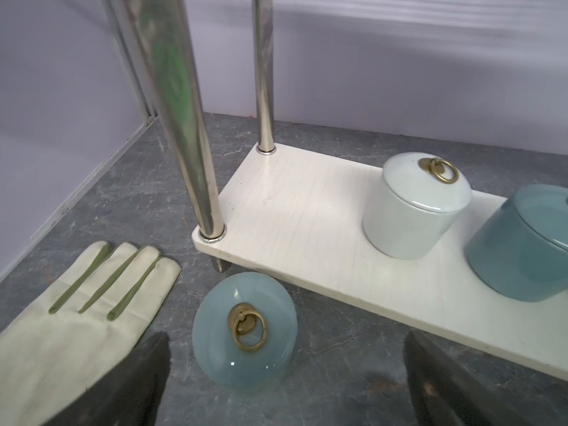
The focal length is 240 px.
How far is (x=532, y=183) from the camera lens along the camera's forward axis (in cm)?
45.1

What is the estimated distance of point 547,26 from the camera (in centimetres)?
41.1

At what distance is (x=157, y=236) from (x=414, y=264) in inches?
12.81

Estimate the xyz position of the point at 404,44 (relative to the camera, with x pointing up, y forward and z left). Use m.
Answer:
(0.298, 0.452, -0.229)

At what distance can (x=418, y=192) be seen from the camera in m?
0.201

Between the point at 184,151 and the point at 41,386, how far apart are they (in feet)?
0.778

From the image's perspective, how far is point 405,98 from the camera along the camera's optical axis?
20.17 inches

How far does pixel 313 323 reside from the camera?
10.69 inches

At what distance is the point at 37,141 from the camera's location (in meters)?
0.362

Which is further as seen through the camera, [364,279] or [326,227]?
[326,227]

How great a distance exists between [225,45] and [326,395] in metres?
0.569

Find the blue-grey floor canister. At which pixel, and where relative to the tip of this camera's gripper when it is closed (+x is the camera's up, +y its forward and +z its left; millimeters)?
[244, 330], offset (-30, 78, 28)

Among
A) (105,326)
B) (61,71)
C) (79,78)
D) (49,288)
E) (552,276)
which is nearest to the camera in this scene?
(552,276)

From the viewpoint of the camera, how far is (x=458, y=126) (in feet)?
1.754

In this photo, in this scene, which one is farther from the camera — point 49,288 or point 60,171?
point 60,171

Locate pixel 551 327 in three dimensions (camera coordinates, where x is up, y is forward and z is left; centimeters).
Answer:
(-9.6, 21.7, -23.9)

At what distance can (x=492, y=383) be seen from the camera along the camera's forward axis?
0.243 meters

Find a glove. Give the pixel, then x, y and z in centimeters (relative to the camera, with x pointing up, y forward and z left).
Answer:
[59,332], at (-11.3, 24.1, 22.8)

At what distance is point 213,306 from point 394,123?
0.541m
